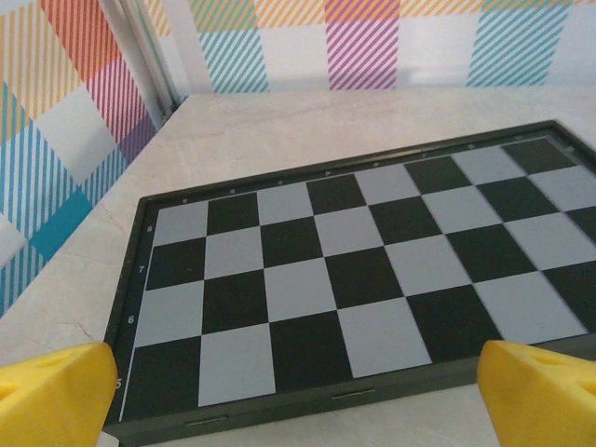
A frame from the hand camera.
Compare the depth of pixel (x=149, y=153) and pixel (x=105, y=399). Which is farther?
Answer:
pixel (x=149, y=153)
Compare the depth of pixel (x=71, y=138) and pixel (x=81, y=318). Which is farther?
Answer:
pixel (x=71, y=138)
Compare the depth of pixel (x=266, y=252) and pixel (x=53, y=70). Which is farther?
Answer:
pixel (x=53, y=70)
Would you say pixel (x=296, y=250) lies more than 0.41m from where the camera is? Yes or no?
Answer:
No.
